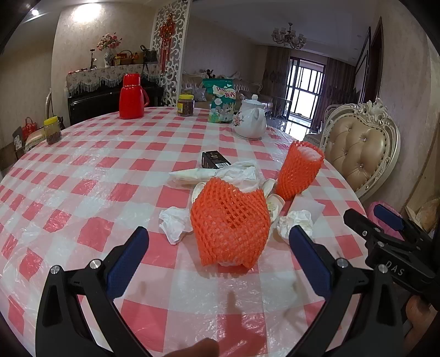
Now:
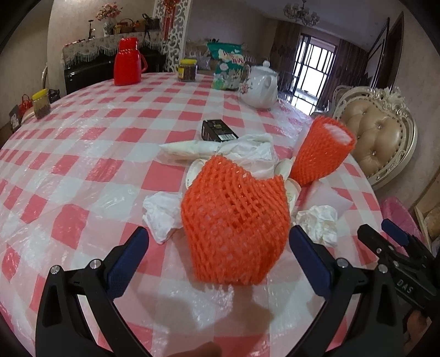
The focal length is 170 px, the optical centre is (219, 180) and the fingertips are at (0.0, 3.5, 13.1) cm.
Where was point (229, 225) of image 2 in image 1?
[224, 221]
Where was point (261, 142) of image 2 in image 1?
[247, 166]
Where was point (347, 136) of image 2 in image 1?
[317, 154]
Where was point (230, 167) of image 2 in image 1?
[223, 185]
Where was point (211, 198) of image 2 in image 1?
[211, 205]
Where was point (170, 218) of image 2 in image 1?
[182, 225]
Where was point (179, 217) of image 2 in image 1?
[188, 223]
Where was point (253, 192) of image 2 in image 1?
[241, 201]
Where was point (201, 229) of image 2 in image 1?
[205, 225]
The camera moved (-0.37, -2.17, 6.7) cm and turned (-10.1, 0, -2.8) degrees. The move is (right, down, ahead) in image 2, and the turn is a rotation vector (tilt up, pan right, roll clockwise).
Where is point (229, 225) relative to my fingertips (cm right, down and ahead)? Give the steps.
In image 1: (224, 221)
Lens distortion: small
Without the rotation = (224, 221) rotated by (10.1, 0, 2.8) degrees = (223, 190)
Shift in y = 190 - 225 = -35 px
Pixels from centre = 190 - 180 = 10 px
Depth = (focal length · move down - pixels from centre · move ahead) / shift = (170 · (-2.17) - 10 · 6.7) / (-35) = (-368.9 - 67) / (-35) = -435.9 / (-35) = 12.5 cm
Right of the camera = (x - centre x) · depth / focal length = (229 - 219) · 12.5 / 170 = 0.7 cm
Down from the camera = (y - centre y) · depth / focal length = (225 - 180) · 12.5 / 170 = 3.3 cm
Offset = (right, down, depth) - fingertips = (0.7, 3.3, 12.5) - (0.0, 3.5, 13.1) = (0.7, -0.2, -0.6) cm
Would closing now pinch that exact spot? yes
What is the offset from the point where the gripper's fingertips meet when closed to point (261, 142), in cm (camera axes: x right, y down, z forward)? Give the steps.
In image 1: (247, 166)
Lens distortion: too large to triangulate
Estimated depth ≈ 20.9 cm
Right of the camera ≈ 5.4 cm
Down from the camera ≈ -4.9 cm
Offset = (right, down, depth) - fingertips = (5.4, -4.9, 20.9) - (0.0, 3.5, 13.1) = (5.4, -8.4, 7.8) cm
Would closing now pinch that exact spot? no
